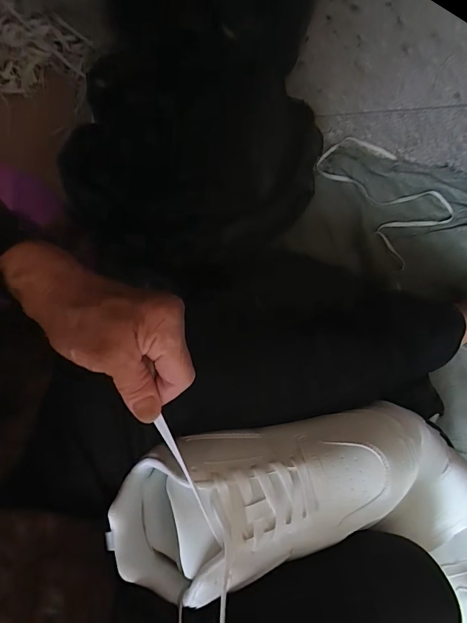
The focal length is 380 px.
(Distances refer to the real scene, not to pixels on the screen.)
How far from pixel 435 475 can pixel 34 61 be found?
2227 millimetres

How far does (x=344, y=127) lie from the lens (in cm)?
96.1

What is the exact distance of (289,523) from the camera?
28.6 centimetres

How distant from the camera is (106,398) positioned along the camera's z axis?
0.996 ft

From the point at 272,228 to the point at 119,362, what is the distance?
570 mm

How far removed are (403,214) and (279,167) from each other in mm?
334

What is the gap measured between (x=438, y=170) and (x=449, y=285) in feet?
0.96

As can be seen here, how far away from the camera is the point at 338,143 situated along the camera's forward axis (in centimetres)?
94.8

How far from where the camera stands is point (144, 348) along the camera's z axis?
0.764ft

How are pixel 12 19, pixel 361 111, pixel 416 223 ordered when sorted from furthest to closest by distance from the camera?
pixel 12 19 > pixel 361 111 > pixel 416 223

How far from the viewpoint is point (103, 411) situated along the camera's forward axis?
302 mm

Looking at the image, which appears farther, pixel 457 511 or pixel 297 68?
pixel 297 68

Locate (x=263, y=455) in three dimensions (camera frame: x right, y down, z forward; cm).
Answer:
(2.4, 11.8, 30.9)

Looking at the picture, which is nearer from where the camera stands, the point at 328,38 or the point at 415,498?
the point at 415,498

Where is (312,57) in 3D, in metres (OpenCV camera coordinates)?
(0.228, -0.731, 1.090)

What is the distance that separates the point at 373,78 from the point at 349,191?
29.9 centimetres

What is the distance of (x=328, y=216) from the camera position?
0.83m

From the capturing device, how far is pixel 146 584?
0.926 ft

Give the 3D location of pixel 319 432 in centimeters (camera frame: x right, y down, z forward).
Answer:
(7.7, 10.7, 33.6)

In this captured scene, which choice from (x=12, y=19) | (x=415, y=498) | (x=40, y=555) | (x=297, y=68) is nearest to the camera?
(x=40, y=555)

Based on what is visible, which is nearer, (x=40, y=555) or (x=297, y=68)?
(x=40, y=555)

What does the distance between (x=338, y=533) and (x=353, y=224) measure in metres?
0.65

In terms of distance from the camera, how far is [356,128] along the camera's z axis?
0.95 m
